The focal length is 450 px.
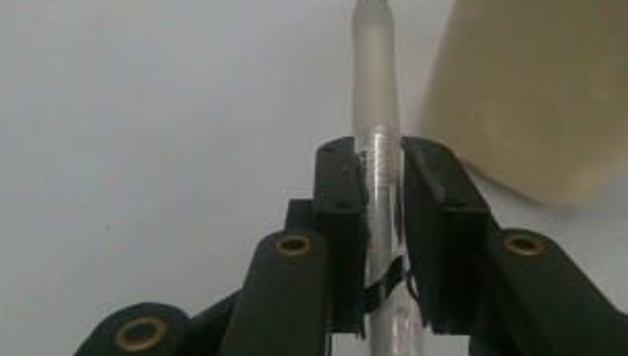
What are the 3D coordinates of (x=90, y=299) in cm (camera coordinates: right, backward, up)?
(-8.2, -16.8, -4.4)

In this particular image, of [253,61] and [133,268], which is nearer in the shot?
[133,268]

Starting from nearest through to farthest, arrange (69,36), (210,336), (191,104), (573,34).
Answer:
1. (210,336)
2. (573,34)
3. (191,104)
4. (69,36)

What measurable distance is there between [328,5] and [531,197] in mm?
161

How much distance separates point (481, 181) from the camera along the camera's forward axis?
0.659ft

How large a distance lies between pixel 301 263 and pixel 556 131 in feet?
0.409

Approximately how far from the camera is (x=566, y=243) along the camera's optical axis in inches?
7.30

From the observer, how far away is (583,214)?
19.3 centimetres

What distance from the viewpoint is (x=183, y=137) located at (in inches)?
8.24

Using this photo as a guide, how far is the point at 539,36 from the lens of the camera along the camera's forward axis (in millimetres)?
134

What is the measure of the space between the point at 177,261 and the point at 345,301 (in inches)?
4.39

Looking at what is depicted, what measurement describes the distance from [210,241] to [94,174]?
6.1 cm

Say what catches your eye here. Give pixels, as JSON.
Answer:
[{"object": "pen", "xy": [376, 116]}]

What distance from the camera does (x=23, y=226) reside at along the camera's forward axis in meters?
0.183

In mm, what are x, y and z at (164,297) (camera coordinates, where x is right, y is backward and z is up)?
(-55, -169, -44)

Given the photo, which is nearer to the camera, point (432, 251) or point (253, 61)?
point (432, 251)

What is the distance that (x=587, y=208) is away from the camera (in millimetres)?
195

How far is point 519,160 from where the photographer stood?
0.174 meters
